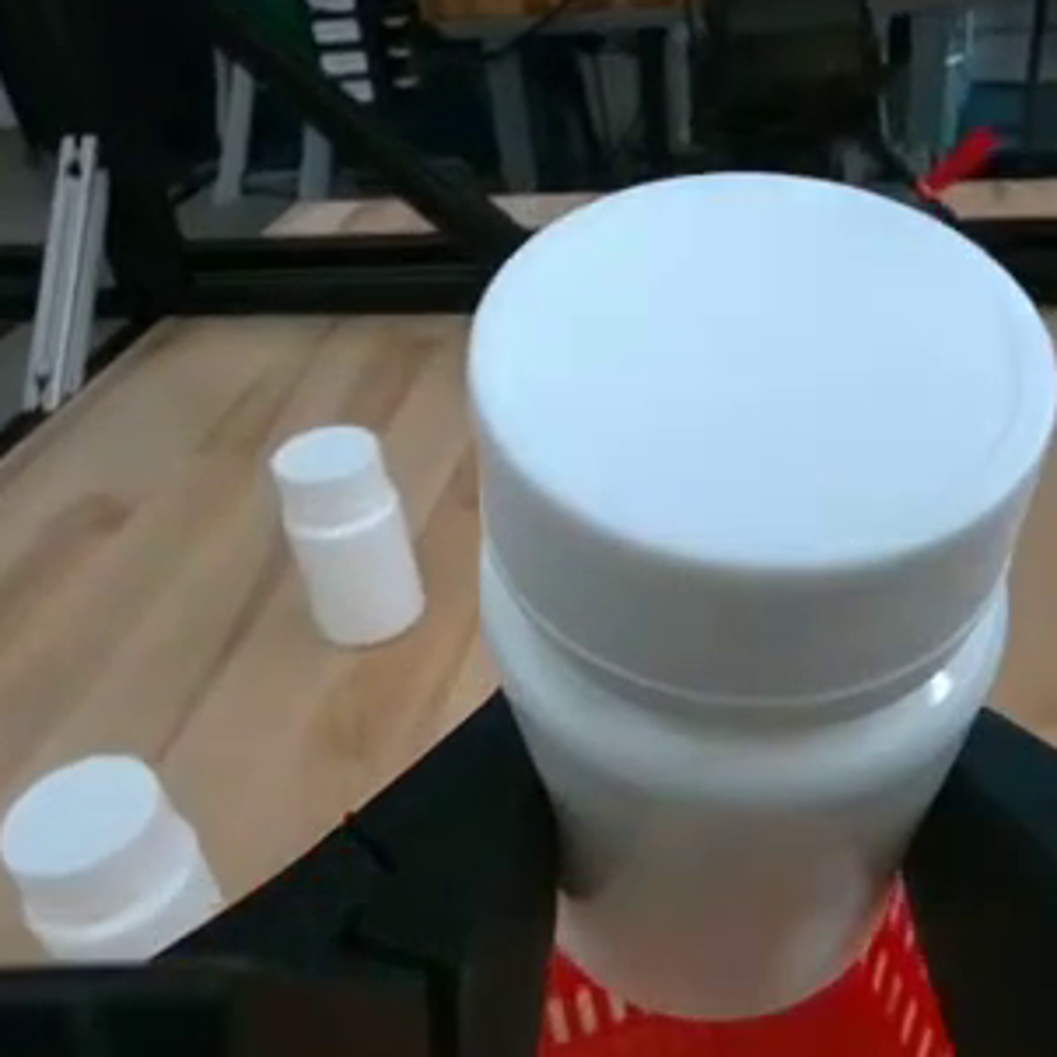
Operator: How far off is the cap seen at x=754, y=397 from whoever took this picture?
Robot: around 64 millimetres
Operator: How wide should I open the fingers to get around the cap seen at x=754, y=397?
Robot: around 31 millimetres
